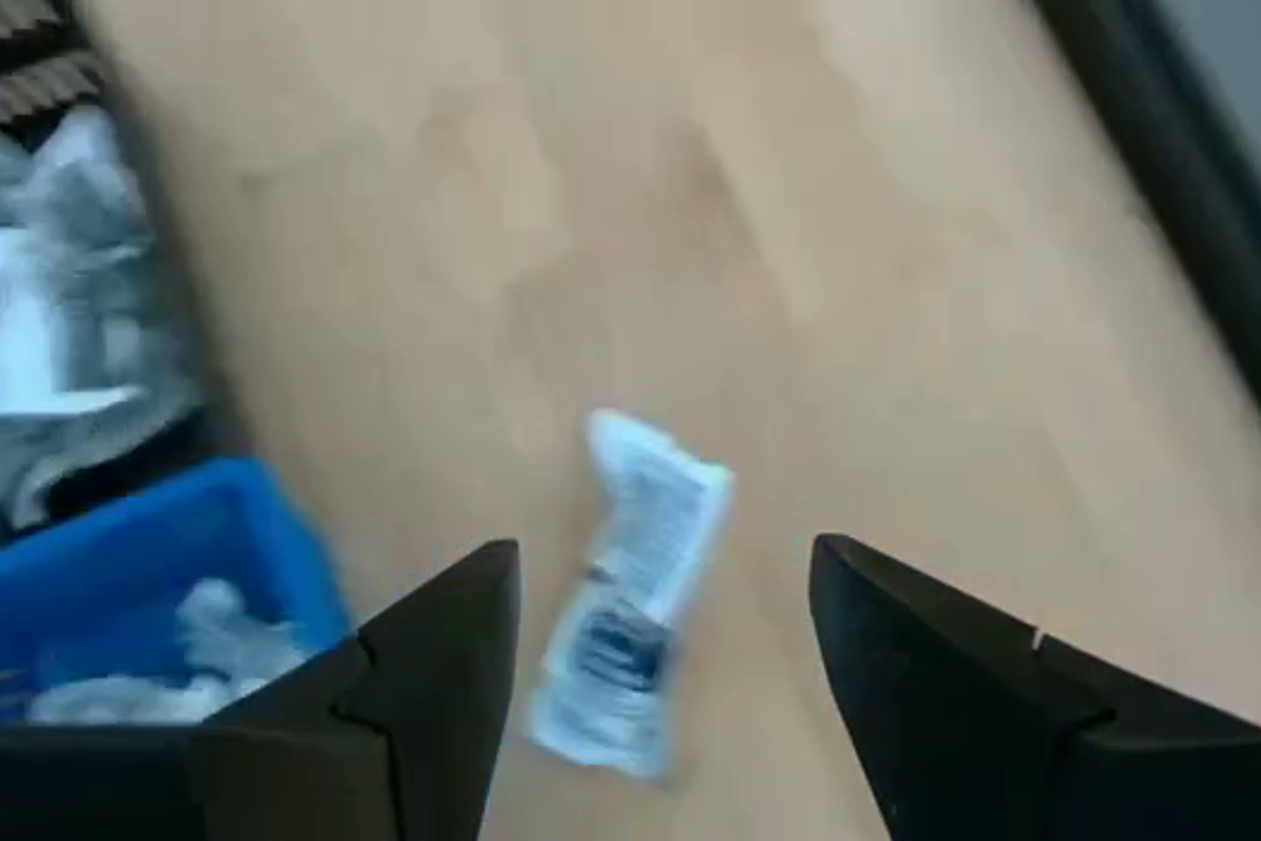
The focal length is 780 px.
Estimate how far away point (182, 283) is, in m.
0.20
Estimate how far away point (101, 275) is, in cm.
22.2
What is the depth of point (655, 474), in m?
0.22
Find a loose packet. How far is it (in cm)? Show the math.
Location: (629, 596)
Edge pixels: (587, 766), (666, 434)
Span in the image = sqrt((666 - 587)^2 + (766 - 434)^2) = 341 px
Physical span: about 9.5 cm
Distance = focal length * physical span / span in the image = 780 * 9.5 / 341 = 21.7 cm
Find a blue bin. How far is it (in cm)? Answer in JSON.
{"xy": [84, 608], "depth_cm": 20.7}
